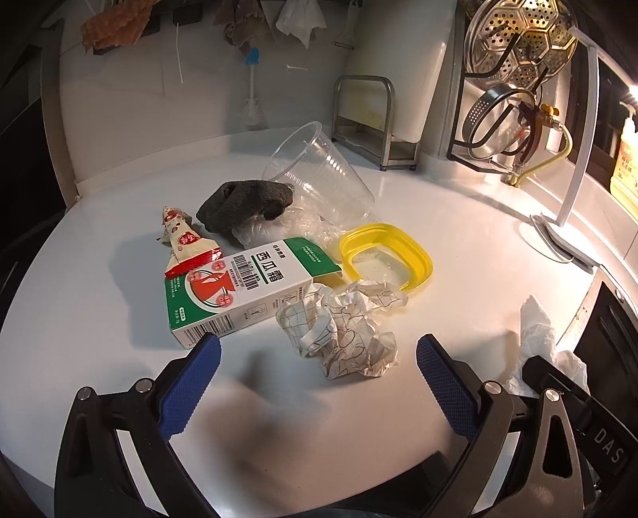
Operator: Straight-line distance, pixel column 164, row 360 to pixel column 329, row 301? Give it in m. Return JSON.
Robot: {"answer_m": 0.119}
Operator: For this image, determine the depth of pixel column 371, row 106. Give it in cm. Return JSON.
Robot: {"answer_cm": 36.3}
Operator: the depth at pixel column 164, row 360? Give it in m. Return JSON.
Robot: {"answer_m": 0.133}
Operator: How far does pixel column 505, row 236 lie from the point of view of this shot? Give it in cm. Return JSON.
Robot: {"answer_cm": 26.7}
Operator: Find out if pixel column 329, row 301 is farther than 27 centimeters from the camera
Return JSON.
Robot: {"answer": false}
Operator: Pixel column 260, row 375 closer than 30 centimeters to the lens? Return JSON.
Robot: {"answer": true}
